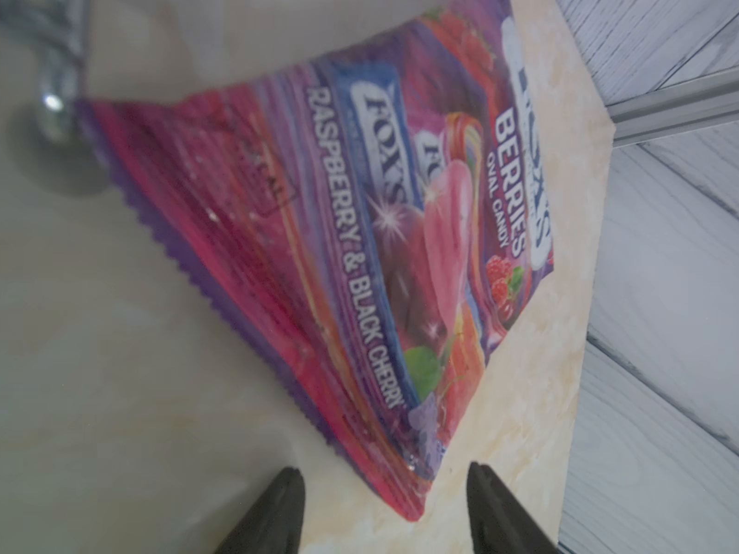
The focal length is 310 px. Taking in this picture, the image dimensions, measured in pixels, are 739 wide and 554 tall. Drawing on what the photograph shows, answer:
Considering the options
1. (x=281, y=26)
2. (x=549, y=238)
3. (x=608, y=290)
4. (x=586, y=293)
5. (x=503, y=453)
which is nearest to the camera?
(x=281, y=26)

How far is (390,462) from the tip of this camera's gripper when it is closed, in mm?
8

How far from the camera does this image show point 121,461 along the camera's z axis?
0.071m

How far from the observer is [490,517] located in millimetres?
69

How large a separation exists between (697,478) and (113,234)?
43.7 cm

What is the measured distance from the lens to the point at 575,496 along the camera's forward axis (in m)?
0.315

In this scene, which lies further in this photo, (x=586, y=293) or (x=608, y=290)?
(x=608, y=290)

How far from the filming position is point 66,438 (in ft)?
0.215

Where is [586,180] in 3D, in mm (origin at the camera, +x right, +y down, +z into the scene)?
(187, -76, 260)

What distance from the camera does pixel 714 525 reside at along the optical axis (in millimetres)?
242

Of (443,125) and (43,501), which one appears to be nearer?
(43,501)

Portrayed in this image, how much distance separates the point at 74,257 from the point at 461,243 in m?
0.098

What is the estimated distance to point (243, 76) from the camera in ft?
0.273

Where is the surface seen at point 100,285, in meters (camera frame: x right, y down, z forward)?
(-0.056, 0.002, 0.069)

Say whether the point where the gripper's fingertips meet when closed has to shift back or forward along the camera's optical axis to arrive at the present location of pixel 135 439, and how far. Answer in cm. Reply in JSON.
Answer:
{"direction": "back", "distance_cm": 1.9}

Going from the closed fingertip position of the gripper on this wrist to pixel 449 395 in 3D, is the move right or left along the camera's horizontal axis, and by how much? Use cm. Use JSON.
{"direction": "right", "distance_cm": 2.4}

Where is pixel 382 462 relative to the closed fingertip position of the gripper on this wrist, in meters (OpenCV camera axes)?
(-0.002, 0.000, 0.006)

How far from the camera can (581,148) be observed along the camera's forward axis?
0.811 feet

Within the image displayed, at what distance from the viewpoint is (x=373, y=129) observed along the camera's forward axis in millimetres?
80

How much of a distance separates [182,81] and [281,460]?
0.319 ft

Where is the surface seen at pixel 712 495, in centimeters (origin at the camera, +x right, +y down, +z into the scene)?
(30.5, 18.0, 24.6)

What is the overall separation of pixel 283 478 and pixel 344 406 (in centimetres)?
2.4

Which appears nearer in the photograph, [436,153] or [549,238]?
[436,153]

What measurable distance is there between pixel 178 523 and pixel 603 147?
0.373m

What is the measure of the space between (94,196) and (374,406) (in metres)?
0.080

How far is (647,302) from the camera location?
0.301 m

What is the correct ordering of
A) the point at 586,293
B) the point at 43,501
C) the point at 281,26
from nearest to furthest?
the point at 43,501 → the point at 281,26 → the point at 586,293
